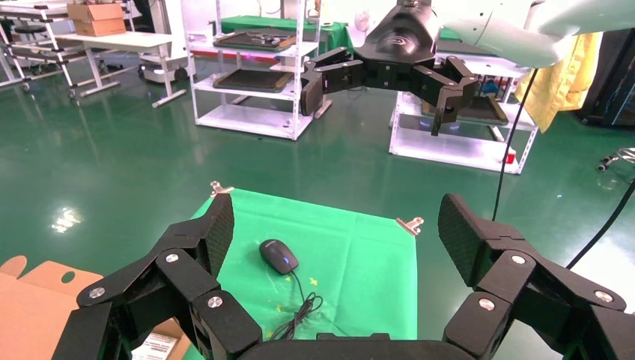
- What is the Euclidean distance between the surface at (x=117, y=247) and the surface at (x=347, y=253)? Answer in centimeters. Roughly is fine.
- 141 cm
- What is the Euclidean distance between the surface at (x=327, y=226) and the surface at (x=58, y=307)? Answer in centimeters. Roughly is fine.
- 58 cm
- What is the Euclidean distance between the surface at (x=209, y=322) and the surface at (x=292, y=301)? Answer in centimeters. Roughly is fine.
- 62 cm
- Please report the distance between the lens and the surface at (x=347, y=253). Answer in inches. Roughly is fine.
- 30 in
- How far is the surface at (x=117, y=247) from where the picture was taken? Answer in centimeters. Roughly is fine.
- 165 cm
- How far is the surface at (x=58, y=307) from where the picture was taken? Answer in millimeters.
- 605 mm
